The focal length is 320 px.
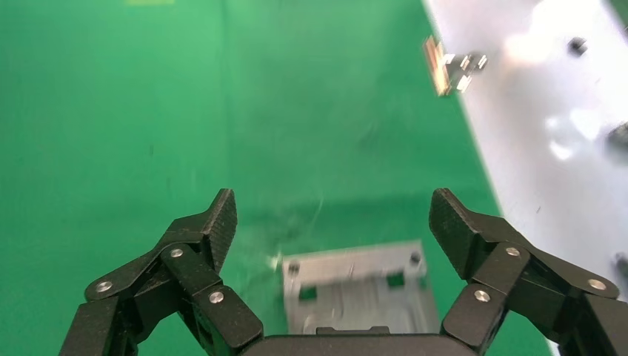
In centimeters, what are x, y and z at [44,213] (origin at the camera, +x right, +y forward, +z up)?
(-20.8, 24.5, -2.4)

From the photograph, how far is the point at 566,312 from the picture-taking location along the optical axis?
91 millimetres

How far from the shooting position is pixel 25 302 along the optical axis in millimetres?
222

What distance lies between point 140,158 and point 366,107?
0.699 ft

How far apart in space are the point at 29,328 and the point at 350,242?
23.3cm

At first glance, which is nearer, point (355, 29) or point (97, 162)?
point (97, 162)

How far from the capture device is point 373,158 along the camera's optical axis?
0.301 meters

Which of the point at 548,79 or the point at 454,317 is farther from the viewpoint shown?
the point at 548,79

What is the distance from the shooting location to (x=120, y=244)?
9.57 inches

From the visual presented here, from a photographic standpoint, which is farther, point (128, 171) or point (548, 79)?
point (548, 79)

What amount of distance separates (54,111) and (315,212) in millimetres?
242

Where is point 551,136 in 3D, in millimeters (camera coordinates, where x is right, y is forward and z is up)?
(258, 351, 50)

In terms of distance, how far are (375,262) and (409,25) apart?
284mm

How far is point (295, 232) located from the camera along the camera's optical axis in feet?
0.868

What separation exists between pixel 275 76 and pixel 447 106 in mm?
181

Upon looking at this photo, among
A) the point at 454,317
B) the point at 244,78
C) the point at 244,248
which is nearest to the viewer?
the point at 454,317

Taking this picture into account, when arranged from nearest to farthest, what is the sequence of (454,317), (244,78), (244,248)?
(454,317) < (244,248) < (244,78)

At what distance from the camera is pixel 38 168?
257 mm

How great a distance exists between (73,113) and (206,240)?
25.1 centimetres

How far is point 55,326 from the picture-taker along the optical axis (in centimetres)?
21.9

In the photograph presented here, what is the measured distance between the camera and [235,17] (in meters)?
0.344

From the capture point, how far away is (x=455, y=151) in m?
0.316

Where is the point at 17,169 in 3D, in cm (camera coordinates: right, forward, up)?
(-23.8, 25.5, 1.0)
